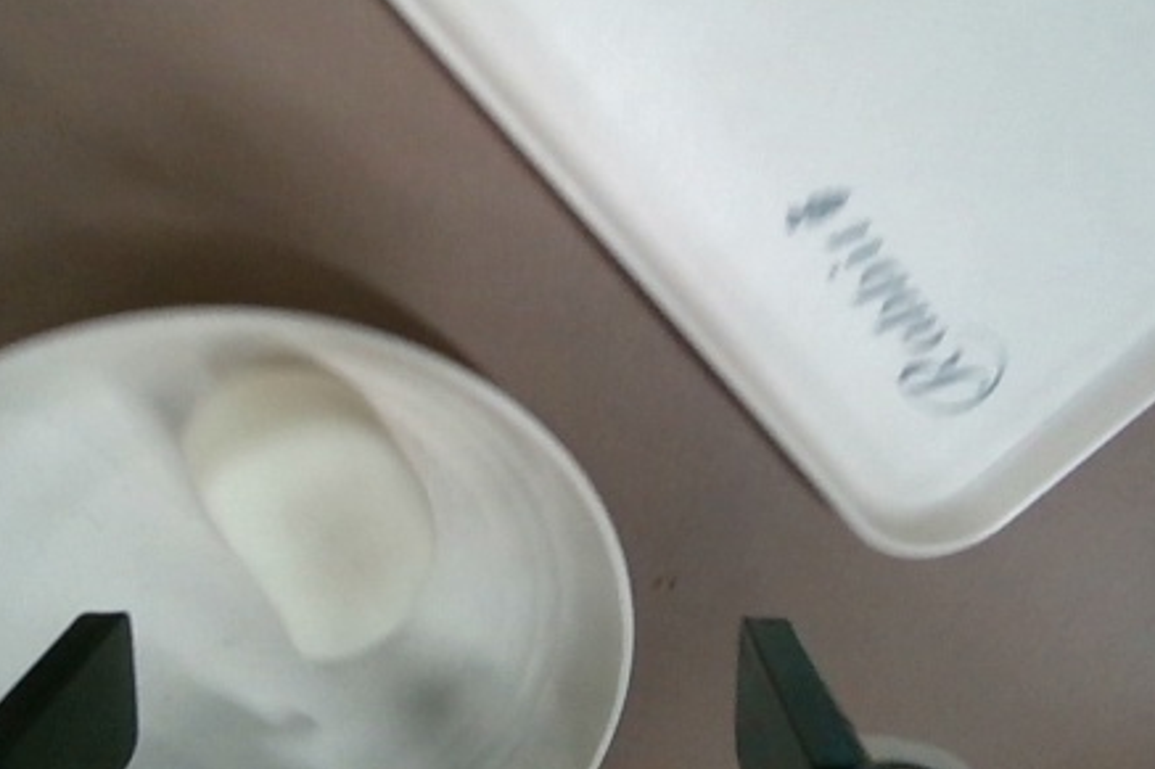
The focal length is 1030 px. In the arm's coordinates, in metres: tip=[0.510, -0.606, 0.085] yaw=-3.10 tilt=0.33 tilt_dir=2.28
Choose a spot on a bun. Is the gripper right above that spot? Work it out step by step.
Bun: pixel (307, 506)
Where the gripper would land: (383, 448)
Offset right in the picture ~ -0.017 m
Offset up in the picture ~ -0.011 m
Picture right, in the arm's axes = (cos(yaw), sin(yaw)) = (cos(-3.10), sin(-3.10)) = (-0.999, -0.042)
Picture up, in the arm's axes = (-sin(yaw), cos(yaw)) = (0.042, -0.999)
Move = offset right * picture right + offset up * picture up = -0.017 * (-0.999, -0.042) + (-0.011) * (0.042, -0.999) = (0.017, 0.012) m
Goal = tip + move = (0.510, -0.606) + (0.017, 0.012) = (0.527, -0.594) m
Length of the move = sqrt(0.017**2 + 0.012**2) = 0.021 m
Lined up (within 0.02 m)? 0.021 >= 0.02, so no
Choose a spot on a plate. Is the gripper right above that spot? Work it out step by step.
Plate: pixel (519, 545)
Where the gripper would land: (383, 448)
Offset right in the picture ~ 0.034 m
Offset up in the picture ~ -0.035 m
Picture right, in the arm's axes = (cos(yaw), sin(yaw)) = (cos(-3.10), sin(-3.10)) = (-0.999, -0.042)
Picture up, in the arm's axes = (-sin(yaw), cos(yaw)) = (0.042, -0.999)
Move = offset right * picture right + offset up * picture up = 0.034 * (-0.999, -0.042) + (-0.035) * (0.042, -0.999) = (-0.035, 0.034) m
Goal = tip + move = (0.510, -0.606) + (-0.035, 0.034) = (0.475, -0.572) m
Length of the move = sqrt((-0.035)**2 + 0.034**2) = 0.049 m
Lined up (within 0.02 m)? 0.049 >= 0.02, so no
